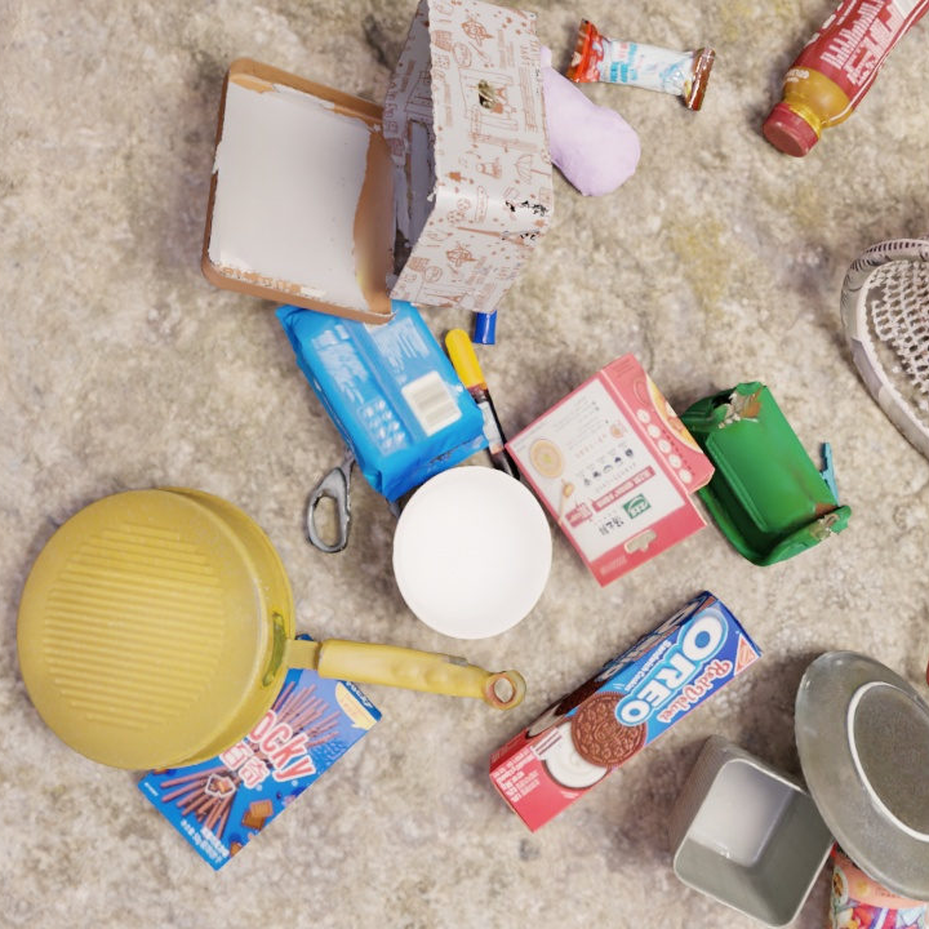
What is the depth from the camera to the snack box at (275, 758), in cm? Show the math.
Opposite edges: (182, 836), (352, 682)
True size across the line of sight: about 16.5 cm
Size in pixels = sqrt((352 - 182)^2 + (836 - 682)^2) = 229 px
Focal length: about 1180 px
Depth = focal length * true size / size in pixels = 1180 * 16.5 / 229 = 85.0 cm
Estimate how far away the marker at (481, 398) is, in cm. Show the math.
Opposite edges: (454, 328), (515, 478)
True size across the line of sight: about 11.9 cm
Size in pixels = sqrt((515 - 454)^2 + (478 - 328)^2) = 162 px
Depth = focal length * true size / size in pixels = 1180 * 11.9 / 162 = 86.7 cm
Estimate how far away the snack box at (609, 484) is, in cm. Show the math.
Opposite edges: (565, 396), (672, 546)
True size across the line of sight: about 13.0 cm
Size in pixels = sqrt((672 - 565)^2 + (546 - 396)^2) = 184 px
Depth = focal length * true size / size in pixels = 1180 * 13.0 / 184 = 83.4 cm
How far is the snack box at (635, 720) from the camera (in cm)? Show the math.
Opposite edges: (504, 800), (737, 618)
True size across the line of sight: about 21.2 cm
Size in pixels = sqrt((737 - 504)^2 + (800 - 618)^2) = 296 px
Depth = focal length * true size / size in pixels = 1180 * 21.2 / 296 = 84.5 cm
